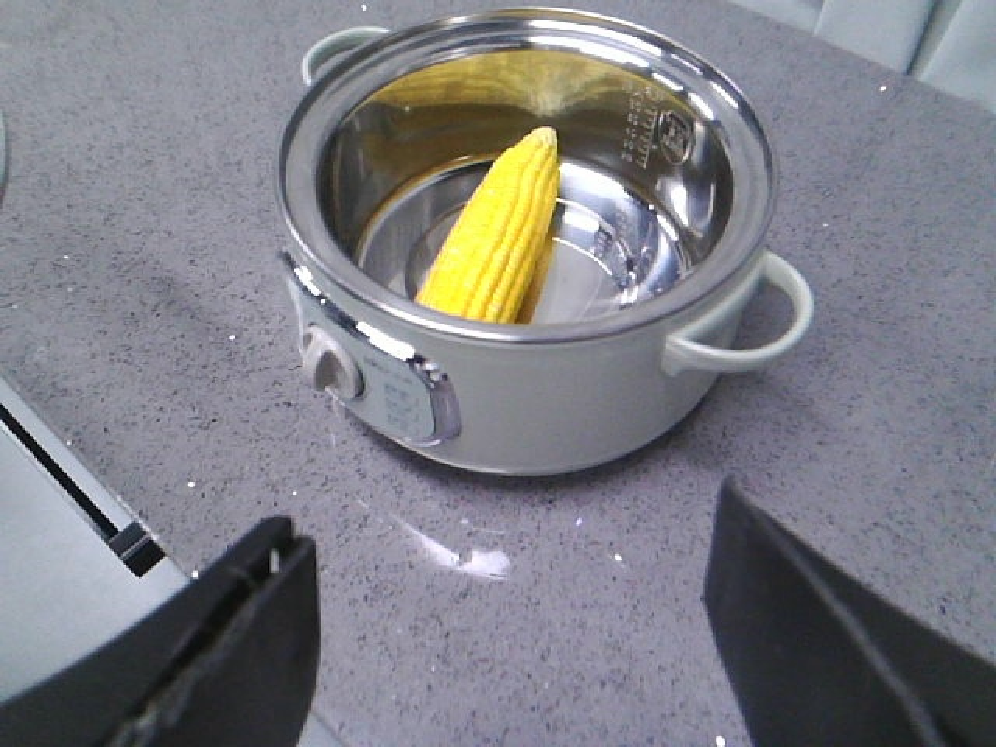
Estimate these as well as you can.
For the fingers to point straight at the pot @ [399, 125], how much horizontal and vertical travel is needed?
Lining the jaws up with the pot @ [399, 125] requires a translation of 2.3 inches left and 1.6 inches up.
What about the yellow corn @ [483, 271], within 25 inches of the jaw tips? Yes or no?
yes
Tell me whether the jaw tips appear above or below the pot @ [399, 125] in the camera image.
In the camera image, the jaw tips are below the pot @ [399, 125].
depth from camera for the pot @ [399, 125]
The z-distance from the camera to the pot @ [399, 125] is 17.1 inches.
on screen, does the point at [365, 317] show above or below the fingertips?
In the photo, the point at [365, 317] is above the fingertips.
